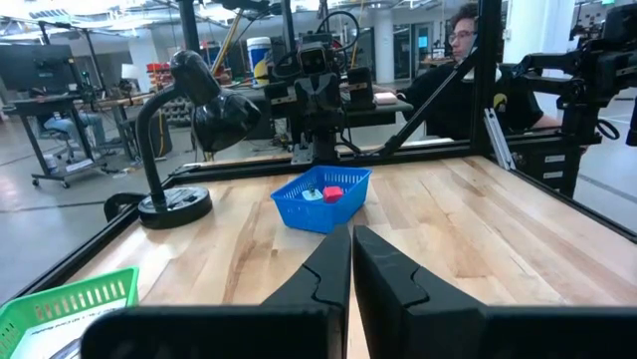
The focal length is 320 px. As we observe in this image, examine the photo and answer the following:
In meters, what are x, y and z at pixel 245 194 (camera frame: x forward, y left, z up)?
(0.668, 0.157, -0.025)

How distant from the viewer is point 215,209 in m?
0.619

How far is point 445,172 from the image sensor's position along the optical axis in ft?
2.191

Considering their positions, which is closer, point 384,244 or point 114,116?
point 384,244

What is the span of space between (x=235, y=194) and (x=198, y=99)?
0.701ft

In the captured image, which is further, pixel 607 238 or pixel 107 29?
pixel 107 29

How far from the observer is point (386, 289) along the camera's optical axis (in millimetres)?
68

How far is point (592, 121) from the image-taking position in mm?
702

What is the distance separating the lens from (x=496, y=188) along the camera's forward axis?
0.578 m

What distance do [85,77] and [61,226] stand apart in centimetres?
187.9

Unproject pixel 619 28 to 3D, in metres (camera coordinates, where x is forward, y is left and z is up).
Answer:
(0.593, -0.552, 0.286)

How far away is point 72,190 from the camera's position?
286.9 centimetres

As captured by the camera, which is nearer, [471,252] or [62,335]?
[62,335]

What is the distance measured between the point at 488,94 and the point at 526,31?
325.5cm

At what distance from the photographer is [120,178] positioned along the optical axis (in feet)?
10.050

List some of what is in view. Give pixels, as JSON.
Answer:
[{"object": "seated person", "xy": [446, 100]}]

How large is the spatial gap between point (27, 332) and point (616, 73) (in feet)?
3.185

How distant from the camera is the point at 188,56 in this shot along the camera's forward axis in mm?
517
